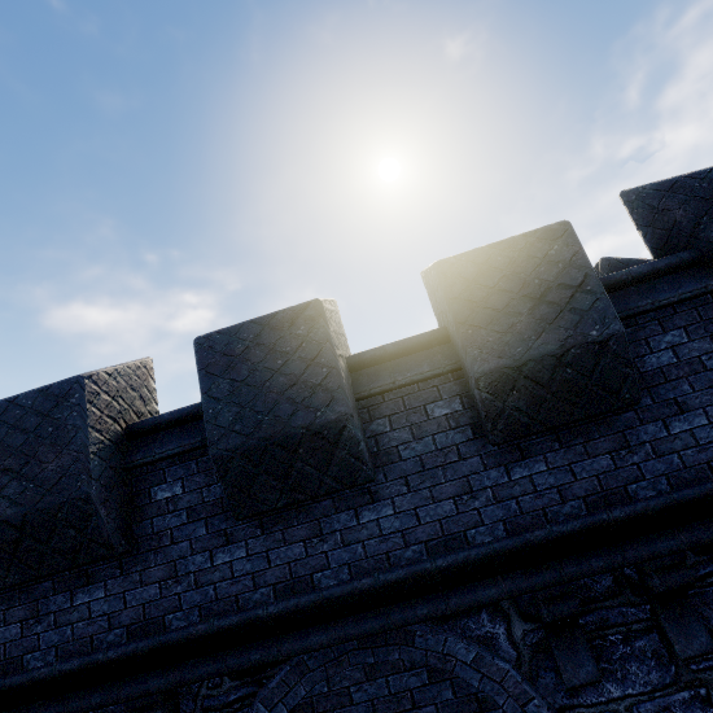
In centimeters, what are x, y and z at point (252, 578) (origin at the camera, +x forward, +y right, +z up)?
(403, -99, -212)

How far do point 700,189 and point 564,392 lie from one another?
8.61 ft

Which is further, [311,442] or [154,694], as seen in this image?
[154,694]

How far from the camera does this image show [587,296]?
362cm

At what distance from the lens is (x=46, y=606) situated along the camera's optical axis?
14.2ft

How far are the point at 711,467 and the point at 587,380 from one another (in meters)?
1.34

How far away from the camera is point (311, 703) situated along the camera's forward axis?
5020 mm

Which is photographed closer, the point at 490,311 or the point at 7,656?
the point at 490,311

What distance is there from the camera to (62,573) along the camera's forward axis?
4.38m

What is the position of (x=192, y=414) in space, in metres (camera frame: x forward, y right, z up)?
(4.58, -1.77, -0.63)

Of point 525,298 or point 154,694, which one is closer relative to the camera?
point 525,298

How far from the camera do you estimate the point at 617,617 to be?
12.5 feet

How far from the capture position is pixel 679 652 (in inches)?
139

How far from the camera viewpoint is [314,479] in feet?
12.5

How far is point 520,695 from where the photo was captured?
12.3ft

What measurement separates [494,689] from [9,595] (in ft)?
16.0

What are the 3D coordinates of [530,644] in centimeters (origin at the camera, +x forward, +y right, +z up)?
(389, 165, -271)

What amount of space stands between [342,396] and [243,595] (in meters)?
2.14

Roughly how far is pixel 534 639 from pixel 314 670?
2131mm

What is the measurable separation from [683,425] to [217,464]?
4275 mm

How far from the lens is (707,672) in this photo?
11.8ft

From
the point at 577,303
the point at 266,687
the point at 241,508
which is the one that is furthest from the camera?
the point at 266,687

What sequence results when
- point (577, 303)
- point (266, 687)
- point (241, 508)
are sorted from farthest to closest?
point (266, 687), point (241, 508), point (577, 303)
